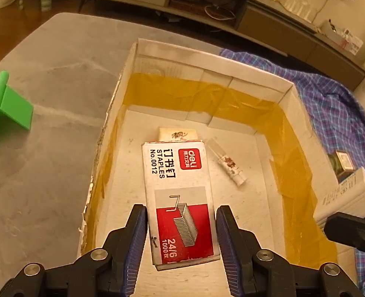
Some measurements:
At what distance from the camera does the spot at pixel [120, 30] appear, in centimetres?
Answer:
I'd estimate 47.4 centimeters.
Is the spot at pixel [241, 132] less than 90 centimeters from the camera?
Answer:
Yes
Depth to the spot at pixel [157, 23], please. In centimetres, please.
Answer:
149.7 centimeters.
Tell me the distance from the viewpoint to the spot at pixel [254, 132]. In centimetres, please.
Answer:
Around 37.4 centimeters.
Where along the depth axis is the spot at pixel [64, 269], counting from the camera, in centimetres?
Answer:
Roughly 7.1 centimeters from the viewpoint.
